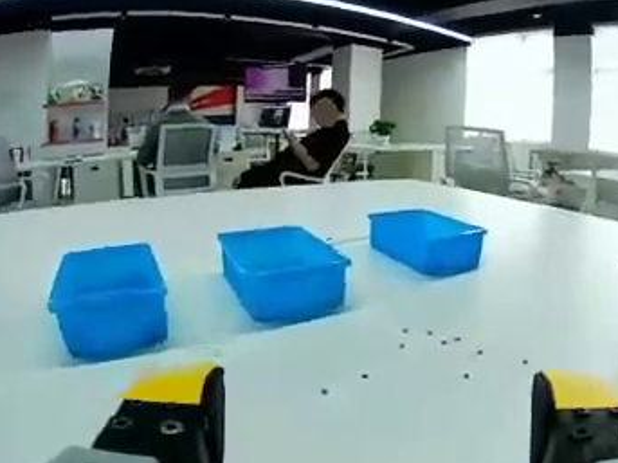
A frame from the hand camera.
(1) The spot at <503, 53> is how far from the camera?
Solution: approximately 425.0 centimetres
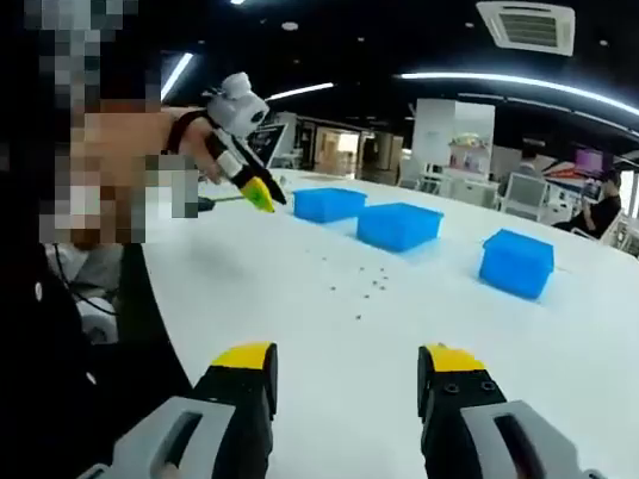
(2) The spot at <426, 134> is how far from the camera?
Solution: approximately 404.5 centimetres
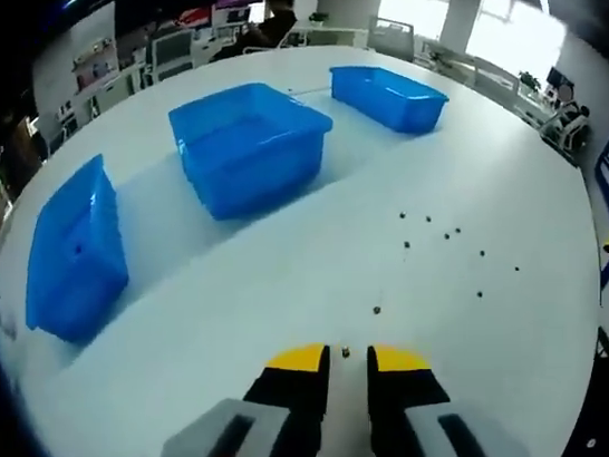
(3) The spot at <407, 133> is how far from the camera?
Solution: approximately 28.4 centimetres
